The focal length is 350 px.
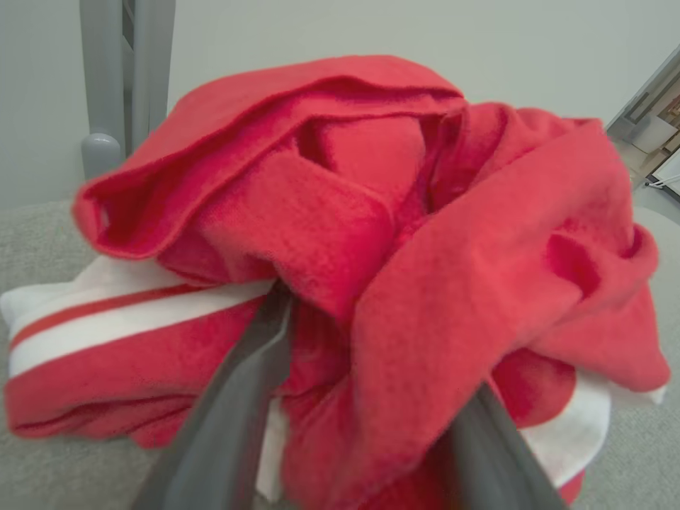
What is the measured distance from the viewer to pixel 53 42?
0.348 m

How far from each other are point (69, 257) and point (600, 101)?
923 mm

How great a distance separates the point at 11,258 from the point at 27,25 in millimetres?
343

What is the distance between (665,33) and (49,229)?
99.3cm

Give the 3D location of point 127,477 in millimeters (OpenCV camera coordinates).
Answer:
(-62, 65, 92)

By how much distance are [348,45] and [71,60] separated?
0.328m

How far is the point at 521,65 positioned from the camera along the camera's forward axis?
605mm

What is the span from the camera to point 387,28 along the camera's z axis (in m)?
0.486

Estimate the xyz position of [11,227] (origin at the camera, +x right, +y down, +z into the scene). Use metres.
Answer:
(-0.150, -0.013, 0.151)

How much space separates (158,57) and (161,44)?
16 millimetres

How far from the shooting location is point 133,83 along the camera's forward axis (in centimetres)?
40.9

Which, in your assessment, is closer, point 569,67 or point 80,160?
point 80,160

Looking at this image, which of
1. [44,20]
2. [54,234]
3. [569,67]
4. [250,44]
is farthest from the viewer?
[569,67]

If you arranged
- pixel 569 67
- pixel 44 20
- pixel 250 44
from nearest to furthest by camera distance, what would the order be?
pixel 44 20 → pixel 250 44 → pixel 569 67

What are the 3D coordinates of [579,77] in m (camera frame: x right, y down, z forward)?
(0.452, -0.335, 0.663)

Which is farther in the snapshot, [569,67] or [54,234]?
[569,67]

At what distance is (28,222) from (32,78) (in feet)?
1.069

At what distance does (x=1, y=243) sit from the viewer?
143 mm

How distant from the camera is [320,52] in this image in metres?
0.473

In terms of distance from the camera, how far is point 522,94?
2.123 feet

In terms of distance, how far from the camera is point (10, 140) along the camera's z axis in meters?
0.388

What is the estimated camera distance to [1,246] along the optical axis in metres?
0.142

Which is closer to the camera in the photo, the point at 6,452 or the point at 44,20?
the point at 6,452
